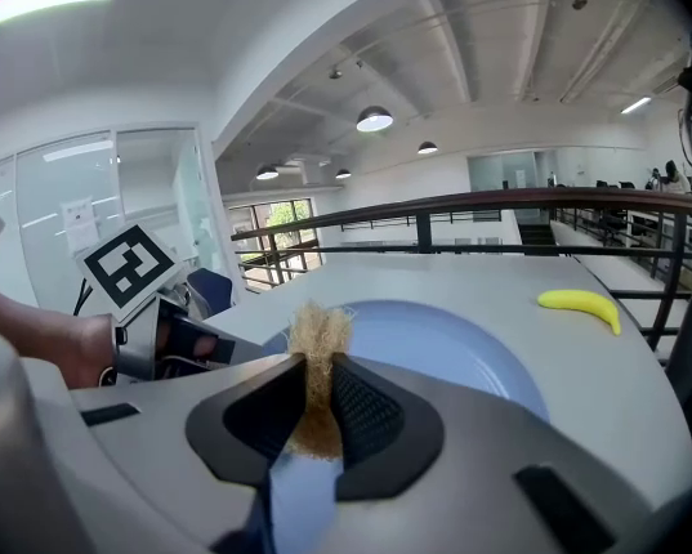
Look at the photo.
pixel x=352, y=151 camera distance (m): 6.2
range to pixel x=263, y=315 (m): 0.5
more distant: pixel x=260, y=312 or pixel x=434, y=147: pixel x=434, y=147
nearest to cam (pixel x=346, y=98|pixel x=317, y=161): pixel x=346, y=98
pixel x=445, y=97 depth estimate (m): 3.6
